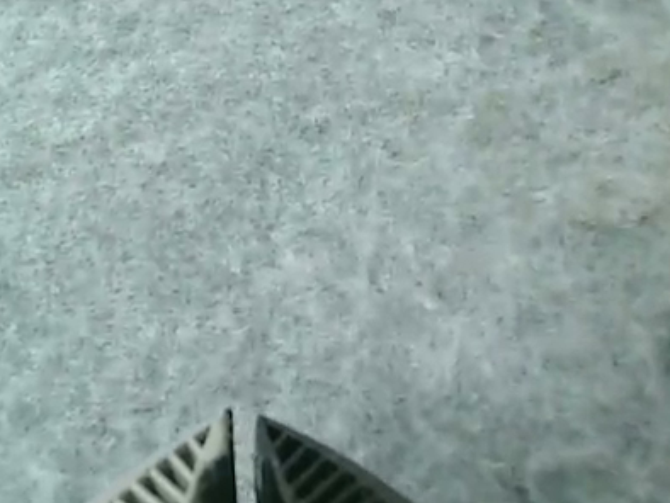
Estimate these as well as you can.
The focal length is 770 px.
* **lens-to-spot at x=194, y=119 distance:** 24.5 centimeters
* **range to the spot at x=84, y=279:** 22.7 centimeters
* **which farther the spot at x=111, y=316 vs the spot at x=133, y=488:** the spot at x=111, y=316
